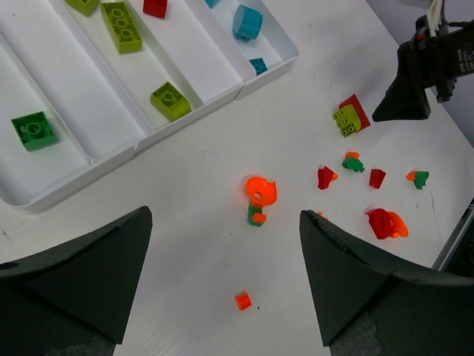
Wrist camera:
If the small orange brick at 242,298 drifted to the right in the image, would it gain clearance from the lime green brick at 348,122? no
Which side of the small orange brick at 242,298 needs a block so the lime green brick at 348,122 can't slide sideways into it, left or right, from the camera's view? right
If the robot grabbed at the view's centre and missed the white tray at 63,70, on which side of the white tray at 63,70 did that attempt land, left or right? right
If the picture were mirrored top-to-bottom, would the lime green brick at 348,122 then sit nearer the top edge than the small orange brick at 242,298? no
